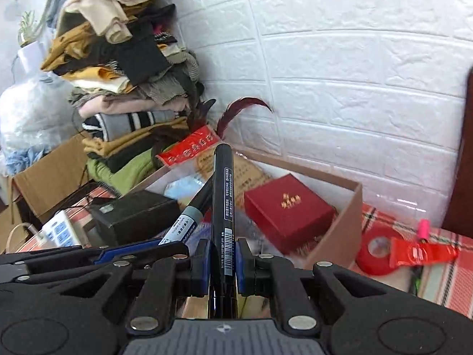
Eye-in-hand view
Operator: Which of the two gets the smaller horizontal pixel coordinate, the red tape roll located at [373, 256] or the black marker located at [223, 286]?
1. the black marker
2. the red tape roll
Robot: 1
Operator: Which way, left or right in the camera's view, would the red tape roll located at [373, 256] move if kicked on the side turned toward the black marker located at [223, 286]?
1. left
2. right
Robot: 2
